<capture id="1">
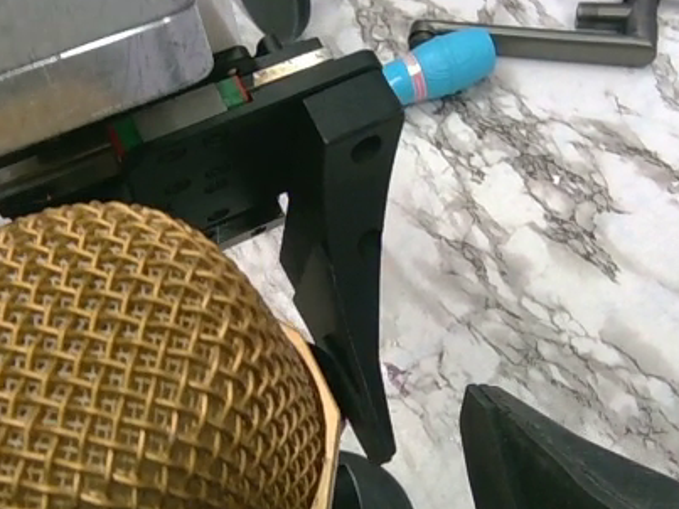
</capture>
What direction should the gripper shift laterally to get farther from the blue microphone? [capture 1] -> left
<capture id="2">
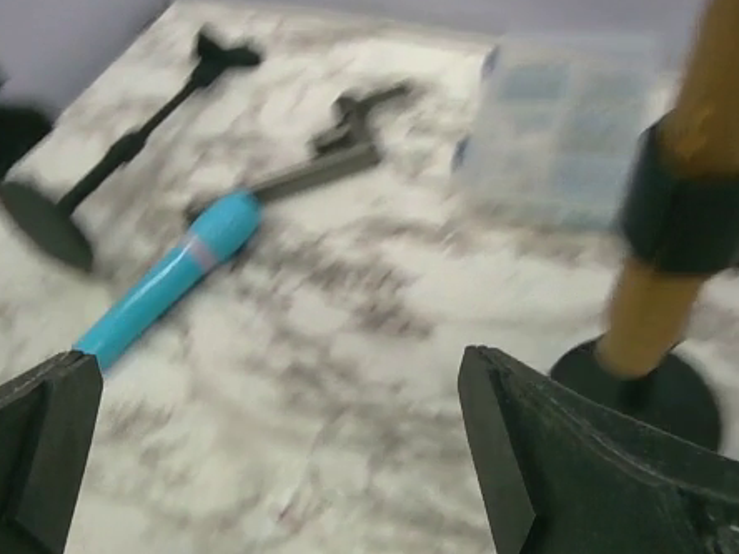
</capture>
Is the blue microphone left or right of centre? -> left
